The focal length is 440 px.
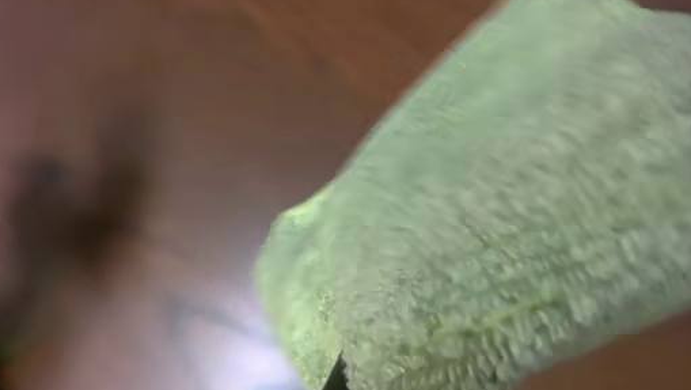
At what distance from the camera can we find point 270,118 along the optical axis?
13.68 inches

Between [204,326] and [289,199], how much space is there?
0.116 meters

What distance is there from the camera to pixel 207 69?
37.2cm

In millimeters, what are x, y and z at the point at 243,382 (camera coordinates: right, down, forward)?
(-73, 136, 321)

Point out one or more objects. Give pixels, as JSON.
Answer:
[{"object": "cloth", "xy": [540, 197]}]

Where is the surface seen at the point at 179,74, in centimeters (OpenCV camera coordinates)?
(-13.7, -10.1, 37.9)

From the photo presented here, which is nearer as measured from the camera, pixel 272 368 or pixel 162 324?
pixel 272 368

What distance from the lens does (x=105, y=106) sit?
39.7 centimetres

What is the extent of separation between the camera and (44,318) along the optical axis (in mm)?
381

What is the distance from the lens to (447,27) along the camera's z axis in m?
0.318

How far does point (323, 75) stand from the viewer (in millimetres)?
341

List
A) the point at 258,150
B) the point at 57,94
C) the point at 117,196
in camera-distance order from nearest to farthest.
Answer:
the point at 258,150, the point at 117,196, the point at 57,94

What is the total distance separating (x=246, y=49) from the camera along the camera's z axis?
0.364 metres

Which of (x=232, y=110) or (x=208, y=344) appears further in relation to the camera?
(x=232, y=110)

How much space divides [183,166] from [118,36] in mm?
143

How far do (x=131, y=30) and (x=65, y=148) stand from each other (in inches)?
4.67

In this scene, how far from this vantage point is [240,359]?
32.4 cm

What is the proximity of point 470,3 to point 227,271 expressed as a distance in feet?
0.875
